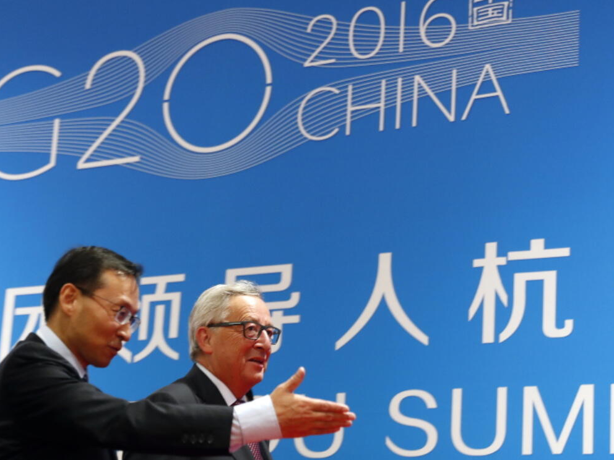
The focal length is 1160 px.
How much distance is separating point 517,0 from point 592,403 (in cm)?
139

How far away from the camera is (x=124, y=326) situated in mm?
2313

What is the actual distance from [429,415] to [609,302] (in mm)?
662

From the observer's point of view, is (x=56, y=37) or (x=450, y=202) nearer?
(x=450, y=202)

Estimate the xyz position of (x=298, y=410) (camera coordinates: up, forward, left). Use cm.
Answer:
(-31, 201, 1)

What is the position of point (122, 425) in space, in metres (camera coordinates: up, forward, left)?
(-0.34, 2.02, 0.32)

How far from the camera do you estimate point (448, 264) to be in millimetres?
3787

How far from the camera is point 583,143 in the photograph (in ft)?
12.1

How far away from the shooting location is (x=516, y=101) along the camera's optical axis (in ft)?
12.5

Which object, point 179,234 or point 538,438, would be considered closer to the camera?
point 538,438

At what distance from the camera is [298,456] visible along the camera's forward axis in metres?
3.86

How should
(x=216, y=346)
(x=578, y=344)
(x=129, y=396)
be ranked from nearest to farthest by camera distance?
(x=216, y=346) → (x=578, y=344) → (x=129, y=396)

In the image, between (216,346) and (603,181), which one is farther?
(603,181)

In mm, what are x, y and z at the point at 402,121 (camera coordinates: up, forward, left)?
(375, 4003, -330)

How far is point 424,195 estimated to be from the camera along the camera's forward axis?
3900 mm

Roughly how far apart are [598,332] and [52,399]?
1933 millimetres

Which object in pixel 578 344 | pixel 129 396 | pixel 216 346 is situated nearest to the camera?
pixel 216 346

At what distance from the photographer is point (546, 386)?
3495 mm

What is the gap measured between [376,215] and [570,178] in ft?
2.21

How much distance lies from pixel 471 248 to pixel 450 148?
36 cm

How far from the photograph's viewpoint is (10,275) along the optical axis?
457 centimetres

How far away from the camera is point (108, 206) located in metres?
4.49

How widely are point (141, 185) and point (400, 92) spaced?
3.58ft
